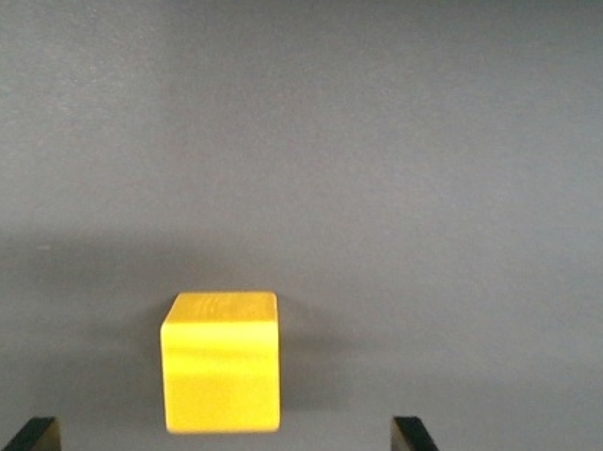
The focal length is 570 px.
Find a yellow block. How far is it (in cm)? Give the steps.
Location: (220, 336)
Endpoints: (162, 363), (279, 361)
Size in the image = sqrt((279 - 162)^2 + (363 - 361)^2) = 117 px
Real size ≈ 4.9 cm
Depth = focal length * real size / size in the image = 570 * 4.9 / 117 = 23.9 cm
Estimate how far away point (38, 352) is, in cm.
29.4
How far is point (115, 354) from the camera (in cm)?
29.4
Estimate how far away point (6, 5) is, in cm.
26.6
